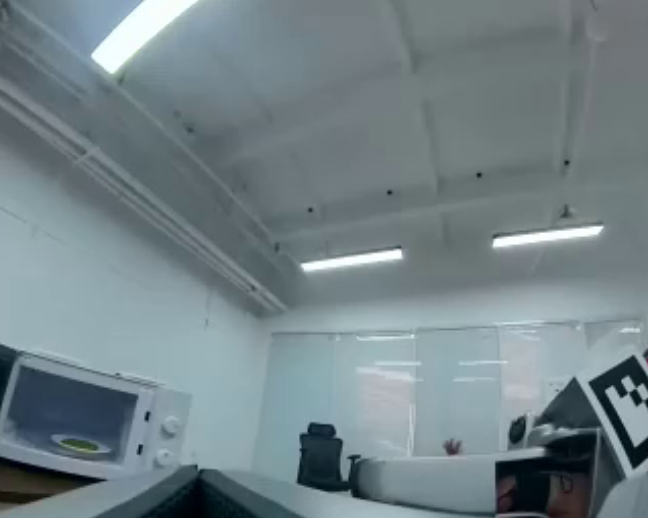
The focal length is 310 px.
Camera-to-microwave located at x=86, y=421 range? Round it. Tell me briefly. -> 2 feet from the camera.
Is the point at x=414, y=127 nearer the camera than the point at x=302, y=372 is? -> Yes.
Identify the one closer to the camera: the point at x=239, y=125 or the point at x=74, y=280. Tell me briefly. -> The point at x=74, y=280 is closest.
Would you say the point at x=359, y=288 is behind the point at x=74, y=315, depth-wise, from the camera's view? -> Yes.
